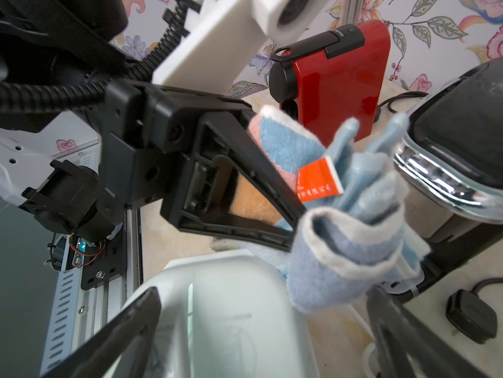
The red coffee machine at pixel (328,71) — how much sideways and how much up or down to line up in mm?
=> right 99, then up 83
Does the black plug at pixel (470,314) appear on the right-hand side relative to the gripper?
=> yes
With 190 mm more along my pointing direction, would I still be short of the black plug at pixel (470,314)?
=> no
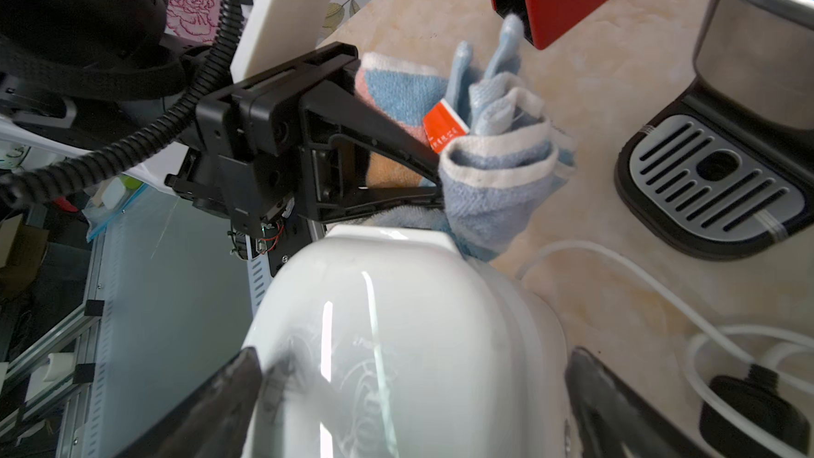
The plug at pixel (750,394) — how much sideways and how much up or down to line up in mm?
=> right 203, then down 96
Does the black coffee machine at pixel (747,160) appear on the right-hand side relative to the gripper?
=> yes
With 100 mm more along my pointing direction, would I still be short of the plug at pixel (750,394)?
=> no
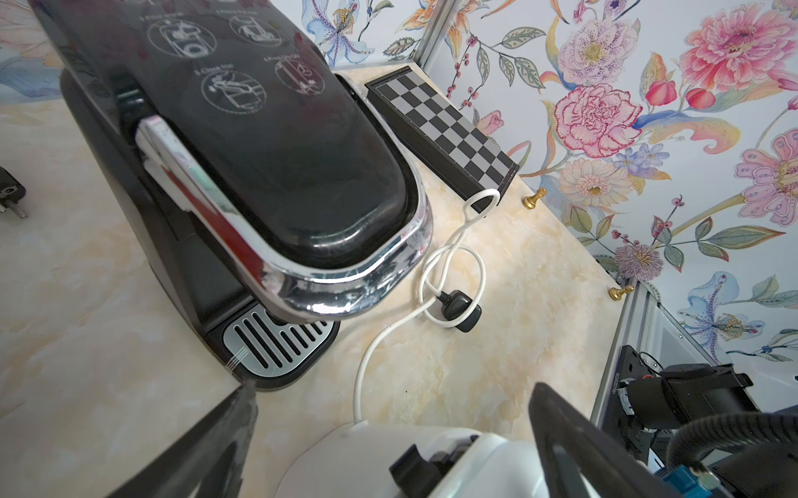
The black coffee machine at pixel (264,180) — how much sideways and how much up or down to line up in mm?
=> left 47, then up 61
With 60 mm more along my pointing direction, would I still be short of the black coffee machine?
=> no
